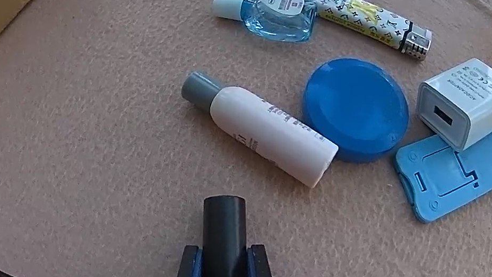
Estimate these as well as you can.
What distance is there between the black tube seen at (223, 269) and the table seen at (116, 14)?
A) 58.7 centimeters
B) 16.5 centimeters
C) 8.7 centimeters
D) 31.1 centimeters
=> B
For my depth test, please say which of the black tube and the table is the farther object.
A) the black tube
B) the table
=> B
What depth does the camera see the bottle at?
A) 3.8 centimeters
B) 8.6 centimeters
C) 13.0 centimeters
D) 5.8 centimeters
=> C
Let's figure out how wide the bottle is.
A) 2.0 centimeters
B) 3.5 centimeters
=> A
